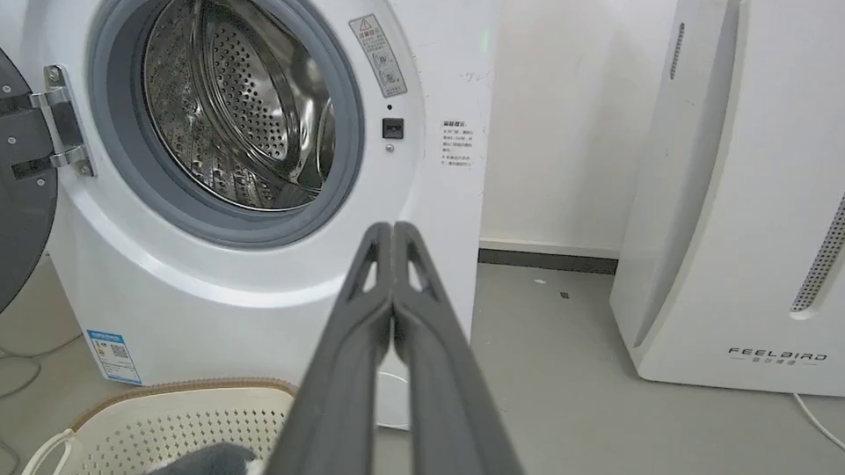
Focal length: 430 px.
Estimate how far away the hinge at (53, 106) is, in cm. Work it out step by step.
True size ~ 11.1 cm
Edges: (44, 74), (71, 165)
Size in pixels = sqrt((71 - 44)**2 + (165 - 74)**2) = 95 px
Depth = focal length * true size / size in pixels = 430 * 11.1 / 95 = 50.2 cm
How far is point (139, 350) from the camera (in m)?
0.67
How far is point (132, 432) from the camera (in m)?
0.56
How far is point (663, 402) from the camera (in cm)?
70.1
